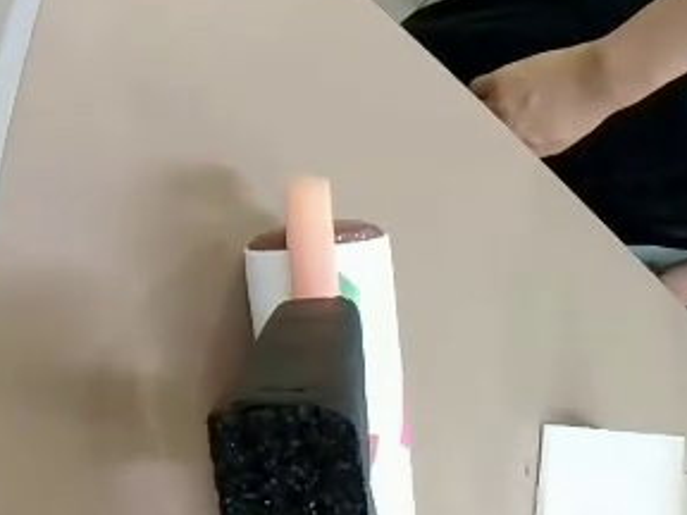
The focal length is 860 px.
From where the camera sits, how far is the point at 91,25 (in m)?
0.227

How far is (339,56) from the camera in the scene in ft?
1.054

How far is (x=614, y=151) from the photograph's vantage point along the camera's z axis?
742 millimetres

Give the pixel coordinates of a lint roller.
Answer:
(382, 401)

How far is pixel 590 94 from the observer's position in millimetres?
632

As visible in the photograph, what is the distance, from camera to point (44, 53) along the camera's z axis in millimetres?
213

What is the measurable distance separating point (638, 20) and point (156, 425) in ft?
1.714

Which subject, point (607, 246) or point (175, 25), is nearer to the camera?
point (175, 25)

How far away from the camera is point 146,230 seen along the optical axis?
238 millimetres

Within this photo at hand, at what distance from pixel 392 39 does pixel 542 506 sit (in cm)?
25.7

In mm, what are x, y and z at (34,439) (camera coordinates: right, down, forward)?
(-77, 44, 201)

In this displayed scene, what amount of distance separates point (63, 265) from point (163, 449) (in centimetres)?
6.1

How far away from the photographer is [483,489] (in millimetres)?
395

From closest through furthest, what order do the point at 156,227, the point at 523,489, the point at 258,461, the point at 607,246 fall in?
the point at 258,461 < the point at 156,227 < the point at 523,489 < the point at 607,246

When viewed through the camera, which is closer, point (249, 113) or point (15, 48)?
point (15, 48)

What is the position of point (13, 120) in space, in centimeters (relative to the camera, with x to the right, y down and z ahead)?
(-8.2, -3.6, 20.4)

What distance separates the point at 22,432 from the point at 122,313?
0.045 metres

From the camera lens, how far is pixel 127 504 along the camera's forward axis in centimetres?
22.3
